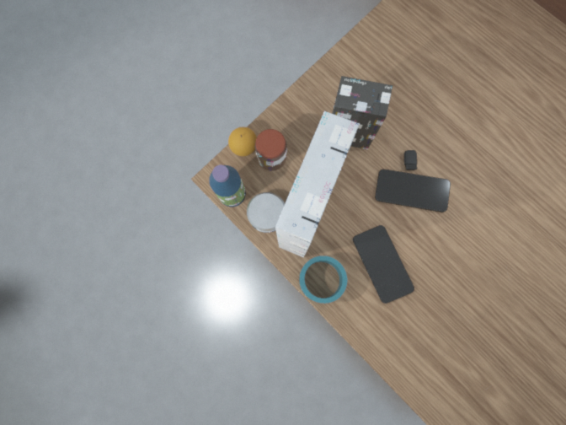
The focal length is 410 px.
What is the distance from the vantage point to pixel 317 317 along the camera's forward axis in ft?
5.743

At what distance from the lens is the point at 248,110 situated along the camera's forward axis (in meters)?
1.926

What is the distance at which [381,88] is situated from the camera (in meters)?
0.773

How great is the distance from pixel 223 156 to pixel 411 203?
1.399 feet

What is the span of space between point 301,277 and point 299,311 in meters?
0.958

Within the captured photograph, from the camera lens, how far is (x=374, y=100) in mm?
769

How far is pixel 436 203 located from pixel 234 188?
43.6cm

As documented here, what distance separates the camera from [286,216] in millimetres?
614

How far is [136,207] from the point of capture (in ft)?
6.053

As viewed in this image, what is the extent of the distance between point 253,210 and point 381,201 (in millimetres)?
280

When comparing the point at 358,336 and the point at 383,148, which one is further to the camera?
the point at 383,148

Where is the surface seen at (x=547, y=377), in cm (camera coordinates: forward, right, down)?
(85.0, 51.6, 32.3)

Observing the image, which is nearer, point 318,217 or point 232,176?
point 318,217

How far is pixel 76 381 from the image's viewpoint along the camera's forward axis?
170.7 cm

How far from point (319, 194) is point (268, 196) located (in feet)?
0.920

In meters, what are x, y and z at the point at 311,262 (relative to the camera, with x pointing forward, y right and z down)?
(0.847, 0.057, 0.102)

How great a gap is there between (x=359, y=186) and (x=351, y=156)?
0.234 ft

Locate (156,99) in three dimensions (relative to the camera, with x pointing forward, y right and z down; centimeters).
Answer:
(194.2, -60.7, -54.3)

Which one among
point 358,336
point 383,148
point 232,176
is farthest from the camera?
point 383,148

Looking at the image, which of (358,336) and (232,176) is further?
(358,336)

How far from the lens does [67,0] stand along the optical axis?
2050 mm

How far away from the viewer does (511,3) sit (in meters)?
1.002

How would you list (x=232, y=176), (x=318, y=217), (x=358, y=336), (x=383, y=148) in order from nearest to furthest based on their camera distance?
(x=318, y=217) < (x=232, y=176) < (x=358, y=336) < (x=383, y=148)
